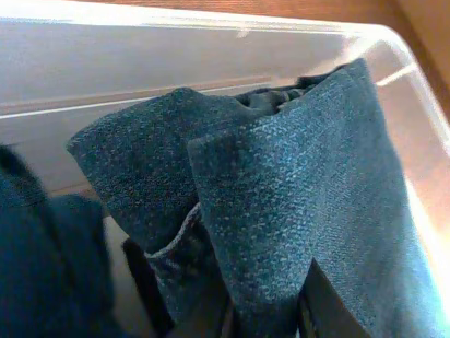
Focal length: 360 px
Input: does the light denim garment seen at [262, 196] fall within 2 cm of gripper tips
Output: no
